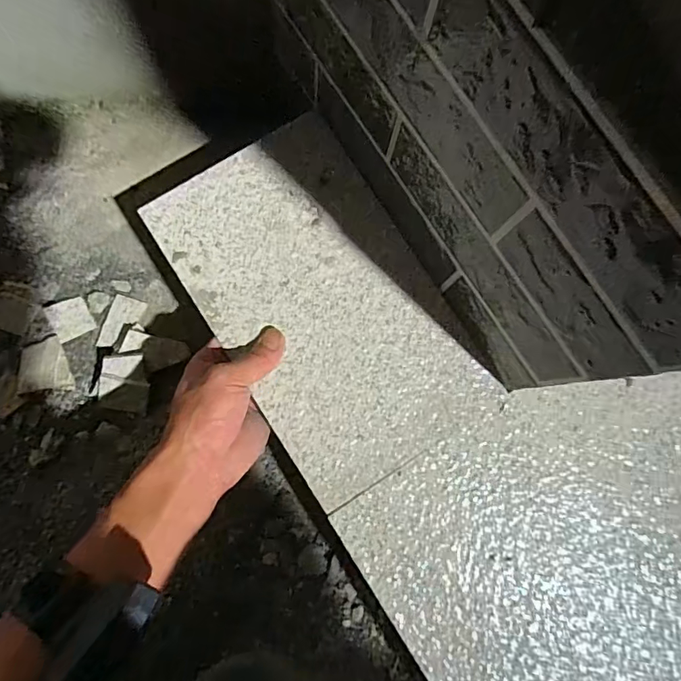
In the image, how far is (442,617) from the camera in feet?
1.214

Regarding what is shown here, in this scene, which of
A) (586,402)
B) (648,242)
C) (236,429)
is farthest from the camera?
(586,402)

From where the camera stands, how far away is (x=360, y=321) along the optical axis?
400mm

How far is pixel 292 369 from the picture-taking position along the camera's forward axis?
1.286 feet

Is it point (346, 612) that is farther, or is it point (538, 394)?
point (346, 612)

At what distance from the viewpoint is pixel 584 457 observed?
1.291ft

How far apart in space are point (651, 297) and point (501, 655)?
0.311 meters

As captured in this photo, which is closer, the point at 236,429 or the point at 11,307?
the point at 236,429

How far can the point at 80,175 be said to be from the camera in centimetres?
50.3

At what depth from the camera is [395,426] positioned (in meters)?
0.391

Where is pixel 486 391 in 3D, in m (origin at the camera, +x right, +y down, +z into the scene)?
(0.122, 0.042, 0.397)

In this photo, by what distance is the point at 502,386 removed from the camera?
15.67 inches

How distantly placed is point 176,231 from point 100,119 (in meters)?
0.221

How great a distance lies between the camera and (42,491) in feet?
1.462

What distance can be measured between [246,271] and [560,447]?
30.0 centimetres

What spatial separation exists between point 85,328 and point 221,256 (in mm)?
178

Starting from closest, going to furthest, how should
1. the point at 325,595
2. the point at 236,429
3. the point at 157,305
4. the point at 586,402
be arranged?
the point at 236,429
the point at 586,402
the point at 325,595
the point at 157,305

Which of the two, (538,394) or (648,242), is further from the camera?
(538,394)

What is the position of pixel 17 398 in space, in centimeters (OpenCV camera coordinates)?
(-30.9, 5.5, 45.6)

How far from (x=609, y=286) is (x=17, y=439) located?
50.4 cm

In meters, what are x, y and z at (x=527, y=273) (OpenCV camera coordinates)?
(0.108, -0.038, 0.274)

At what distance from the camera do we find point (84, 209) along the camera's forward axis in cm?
49.6

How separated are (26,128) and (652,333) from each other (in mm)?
593
